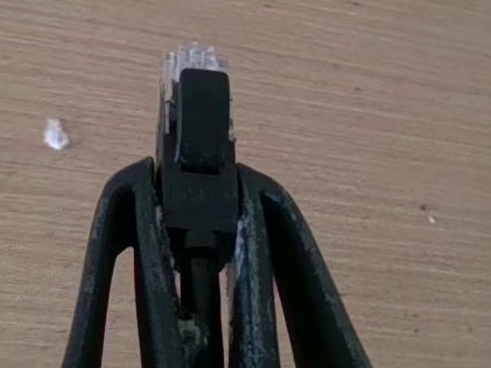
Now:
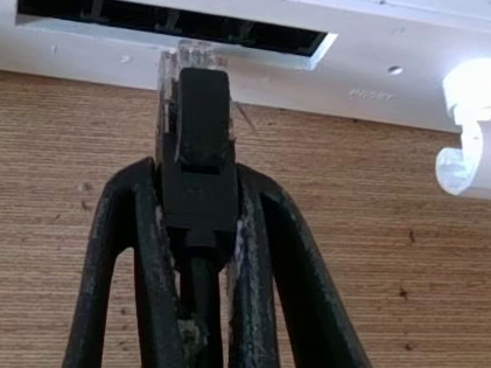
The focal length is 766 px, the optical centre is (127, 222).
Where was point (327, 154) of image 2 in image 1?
out of view
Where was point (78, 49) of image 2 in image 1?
out of view
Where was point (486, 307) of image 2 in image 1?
out of view
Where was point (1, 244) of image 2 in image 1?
out of view
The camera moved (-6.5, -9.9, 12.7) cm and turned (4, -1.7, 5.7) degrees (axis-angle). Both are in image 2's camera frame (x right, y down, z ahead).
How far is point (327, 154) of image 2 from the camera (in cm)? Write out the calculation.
Match in image 1: out of view, so can't triangulate
Estimated depth ≈ 15.0 cm
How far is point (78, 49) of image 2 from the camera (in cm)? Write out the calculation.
Match in image 1: out of view, so can't triangulate
Estimated depth ≈ 13.6 cm
